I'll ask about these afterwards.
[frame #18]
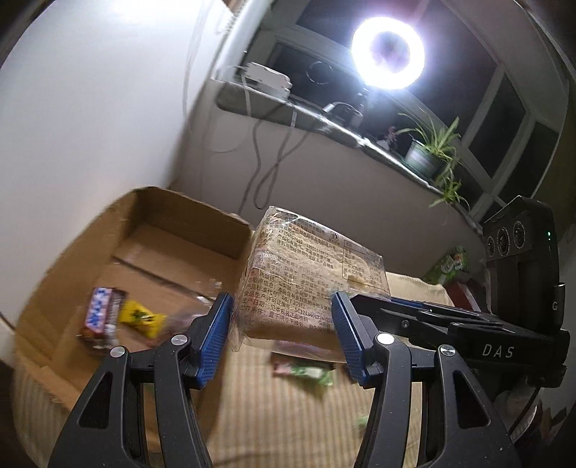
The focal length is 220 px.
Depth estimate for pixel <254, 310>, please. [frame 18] ~104 millimeters.
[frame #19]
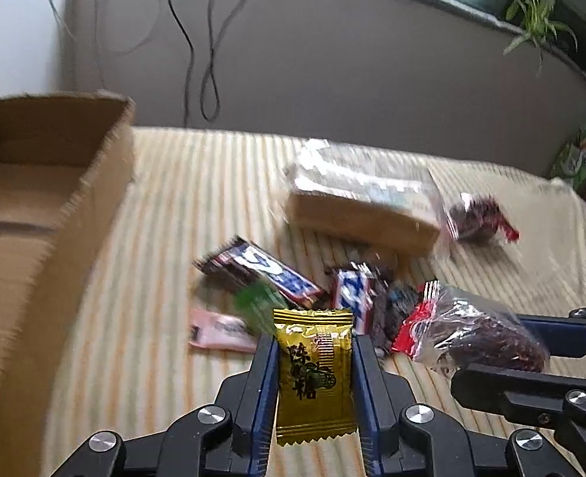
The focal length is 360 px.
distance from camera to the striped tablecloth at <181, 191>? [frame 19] ~268 millimeters.
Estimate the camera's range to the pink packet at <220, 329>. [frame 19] ~187 millimeters.
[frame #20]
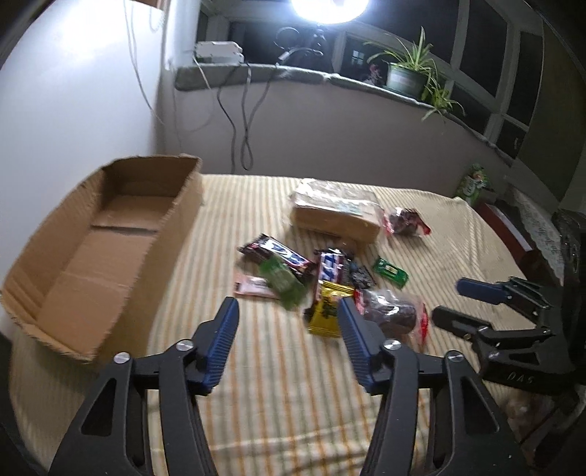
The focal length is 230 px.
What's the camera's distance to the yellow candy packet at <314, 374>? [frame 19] ~114 millimeters.
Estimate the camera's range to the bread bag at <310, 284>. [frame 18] ~127 millimeters.
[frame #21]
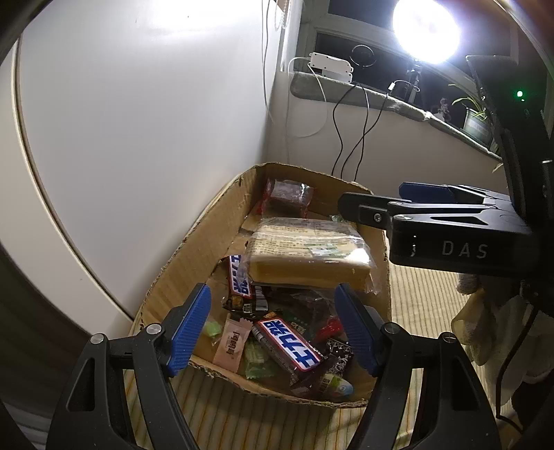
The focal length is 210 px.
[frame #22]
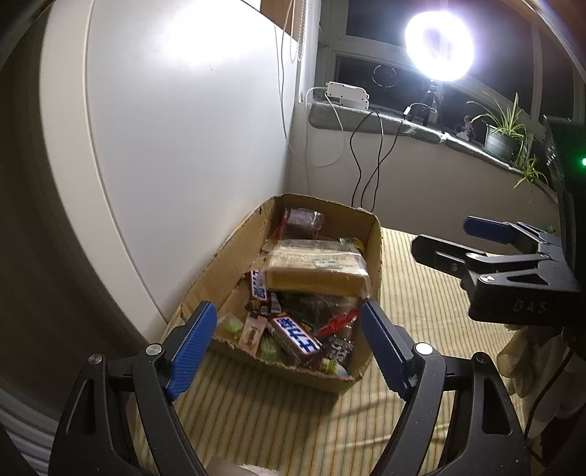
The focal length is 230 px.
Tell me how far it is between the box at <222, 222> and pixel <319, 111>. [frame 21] ~509 millimeters.
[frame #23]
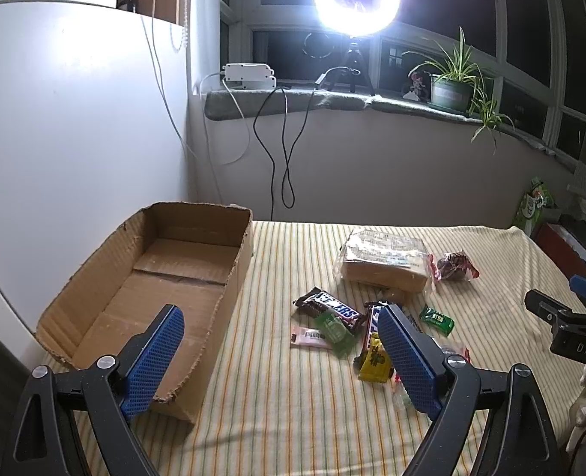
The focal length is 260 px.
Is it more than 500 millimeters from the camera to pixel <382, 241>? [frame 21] No.
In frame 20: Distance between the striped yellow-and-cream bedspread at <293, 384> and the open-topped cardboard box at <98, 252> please ~253 millimeters.
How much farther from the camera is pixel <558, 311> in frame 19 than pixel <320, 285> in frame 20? 57 millimeters.
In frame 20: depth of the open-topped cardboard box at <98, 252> ~197 millimeters.
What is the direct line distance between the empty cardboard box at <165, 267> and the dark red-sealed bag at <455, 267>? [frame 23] ~395 millimeters.
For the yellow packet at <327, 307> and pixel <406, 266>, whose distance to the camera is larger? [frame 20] Pixel <406, 266>.
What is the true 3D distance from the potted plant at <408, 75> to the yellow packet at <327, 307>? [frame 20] ~793 millimeters.
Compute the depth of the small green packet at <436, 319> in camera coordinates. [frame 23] ~270 millimeters.
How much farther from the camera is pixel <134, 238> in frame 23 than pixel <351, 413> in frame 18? 126 millimeters.
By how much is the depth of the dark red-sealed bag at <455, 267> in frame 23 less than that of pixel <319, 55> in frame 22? 639 millimeters.
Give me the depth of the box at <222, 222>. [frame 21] ~224 millimeters.
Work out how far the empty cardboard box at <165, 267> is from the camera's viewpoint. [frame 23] ~322 millimeters.
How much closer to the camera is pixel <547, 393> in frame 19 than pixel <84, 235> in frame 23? 195 millimeters.
